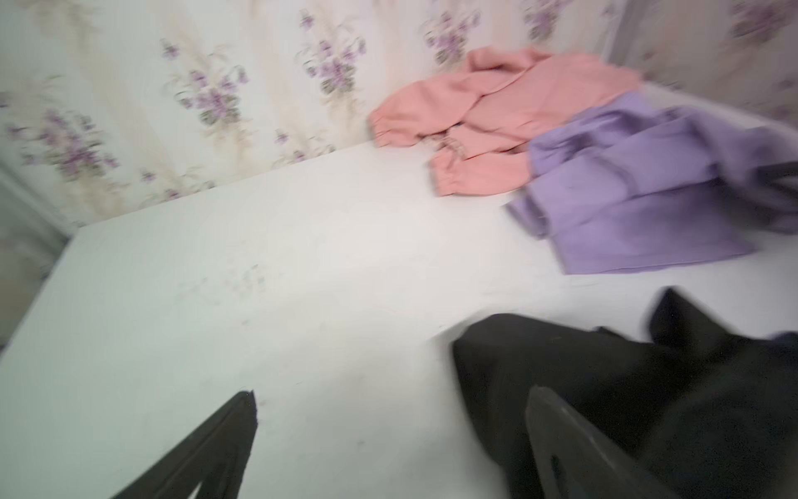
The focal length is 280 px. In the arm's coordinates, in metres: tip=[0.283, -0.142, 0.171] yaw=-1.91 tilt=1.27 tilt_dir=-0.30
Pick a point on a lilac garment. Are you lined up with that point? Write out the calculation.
Lilac garment: pixel (621, 196)
Going straight down, the gripper lands at: (419, 486)
Offset right in the image ~ 0.249 m
Offset up in the image ~ 0.227 m
Image right, in the arm's axes = (cos(yaw), sin(yaw)) = (cos(-1.91), sin(-1.91)) = (-0.333, -0.943)
Image up, in the arm's axes = (-sin(yaw), cos(yaw)) = (0.943, -0.333)
Move = offset right * image right + offset up * image up = 0.249 * (-0.333, -0.943) + 0.227 * (0.943, -0.333) = (0.131, -0.310) m
Target = tip + move = (0.283, -0.142) + (0.131, -0.310) = (0.414, -0.452) m
Distance to move = sqrt(0.131**2 + (-0.310)**2) = 0.337 m
Lined up (within 0.02 m)? 0.337 >= 0.02, so no
